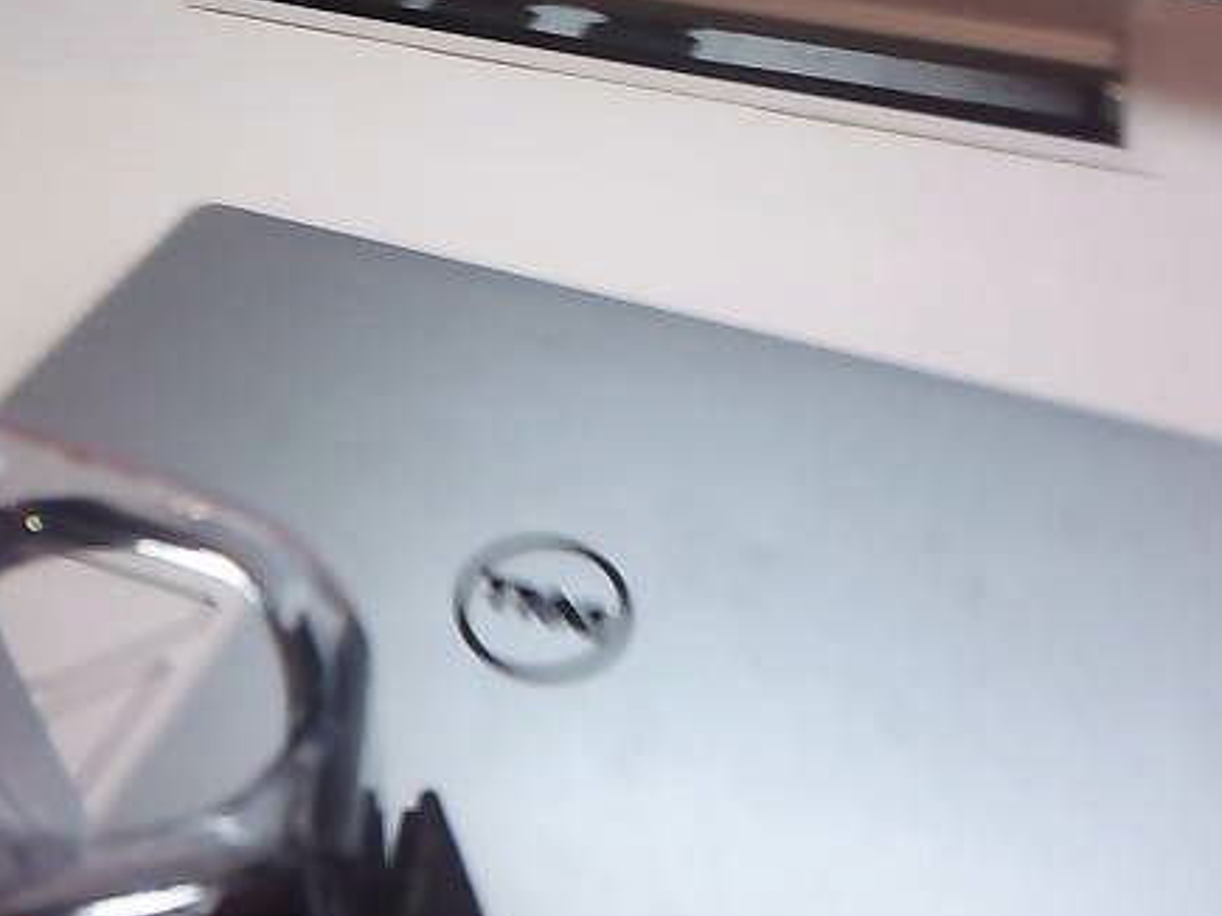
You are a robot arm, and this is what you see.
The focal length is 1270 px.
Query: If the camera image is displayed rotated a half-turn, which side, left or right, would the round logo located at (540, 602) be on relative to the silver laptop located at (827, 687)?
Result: right
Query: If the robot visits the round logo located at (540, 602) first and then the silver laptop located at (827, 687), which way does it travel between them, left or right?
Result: right
